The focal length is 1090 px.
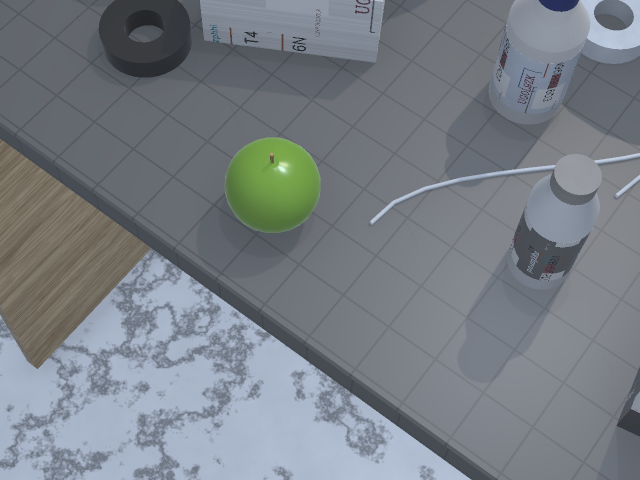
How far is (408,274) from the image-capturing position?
2.572 feet

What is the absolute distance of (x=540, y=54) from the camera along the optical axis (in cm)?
76.9

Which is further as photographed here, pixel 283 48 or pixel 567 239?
pixel 283 48

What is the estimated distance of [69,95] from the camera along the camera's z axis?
84.8 centimetres

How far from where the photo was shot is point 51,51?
86.7cm

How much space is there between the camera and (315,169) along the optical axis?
768 millimetres

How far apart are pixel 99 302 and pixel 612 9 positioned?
0.958 metres

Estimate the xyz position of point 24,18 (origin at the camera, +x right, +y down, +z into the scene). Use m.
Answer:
(-0.239, -0.179, 0.882)

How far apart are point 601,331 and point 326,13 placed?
0.310 meters

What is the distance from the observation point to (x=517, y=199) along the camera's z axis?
0.815m

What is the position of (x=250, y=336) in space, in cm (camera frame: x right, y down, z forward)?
(-10.2, 14.1, 159.7)

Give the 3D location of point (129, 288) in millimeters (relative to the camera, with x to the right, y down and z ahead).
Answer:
(-284, 72, 1628)

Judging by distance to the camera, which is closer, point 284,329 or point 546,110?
point 284,329

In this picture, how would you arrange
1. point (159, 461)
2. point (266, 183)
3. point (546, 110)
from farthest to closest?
point (159, 461) → point (546, 110) → point (266, 183)

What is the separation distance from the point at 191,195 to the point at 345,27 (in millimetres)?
175

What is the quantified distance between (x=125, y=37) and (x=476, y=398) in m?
0.387

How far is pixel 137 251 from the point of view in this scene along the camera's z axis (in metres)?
1.622

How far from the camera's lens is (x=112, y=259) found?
1565 mm

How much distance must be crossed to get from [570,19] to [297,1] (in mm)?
202

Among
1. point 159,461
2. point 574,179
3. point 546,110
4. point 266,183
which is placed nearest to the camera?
point 574,179

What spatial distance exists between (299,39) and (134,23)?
135 mm

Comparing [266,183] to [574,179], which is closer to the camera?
[574,179]

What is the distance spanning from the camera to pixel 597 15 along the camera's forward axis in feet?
2.945
